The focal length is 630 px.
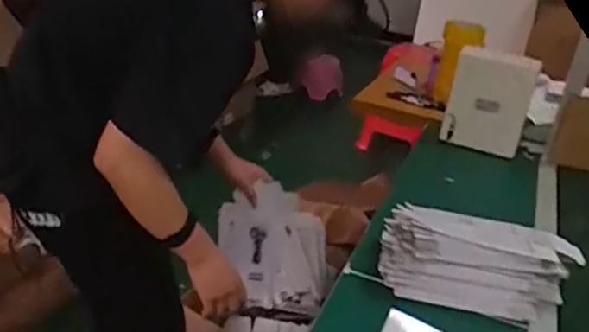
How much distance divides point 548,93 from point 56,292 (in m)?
1.413

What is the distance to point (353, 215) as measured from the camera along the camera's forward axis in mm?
2163

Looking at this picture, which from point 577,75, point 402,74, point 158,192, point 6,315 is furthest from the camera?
point 402,74

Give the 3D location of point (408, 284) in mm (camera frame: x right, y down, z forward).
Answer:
(177, 184, 978)

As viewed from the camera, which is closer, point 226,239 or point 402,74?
point 226,239

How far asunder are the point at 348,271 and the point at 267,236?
1.599ft

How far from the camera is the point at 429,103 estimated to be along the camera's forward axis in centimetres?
176.2

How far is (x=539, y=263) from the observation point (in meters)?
0.951

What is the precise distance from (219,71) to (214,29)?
0.356 feet

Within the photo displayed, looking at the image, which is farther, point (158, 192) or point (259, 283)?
point (259, 283)

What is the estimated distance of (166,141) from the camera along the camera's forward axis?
1.335 m

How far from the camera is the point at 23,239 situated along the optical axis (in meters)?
1.761

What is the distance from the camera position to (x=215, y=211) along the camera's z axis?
1.555m

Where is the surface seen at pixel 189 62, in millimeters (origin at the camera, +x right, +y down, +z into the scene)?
(-196, -193, 1173)

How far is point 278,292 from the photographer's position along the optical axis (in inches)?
58.94

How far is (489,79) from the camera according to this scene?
1.430 m

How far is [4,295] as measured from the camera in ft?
5.517

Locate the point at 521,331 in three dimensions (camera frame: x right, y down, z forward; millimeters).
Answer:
(346, 253, 956)

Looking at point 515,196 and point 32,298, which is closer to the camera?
point 515,196

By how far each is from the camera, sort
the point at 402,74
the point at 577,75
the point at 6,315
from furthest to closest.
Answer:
the point at 402,74 > the point at 6,315 > the point at 577,75

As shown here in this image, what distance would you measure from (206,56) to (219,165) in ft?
1.129

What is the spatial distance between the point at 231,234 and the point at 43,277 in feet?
1.952

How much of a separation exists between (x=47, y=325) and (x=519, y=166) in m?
1.320
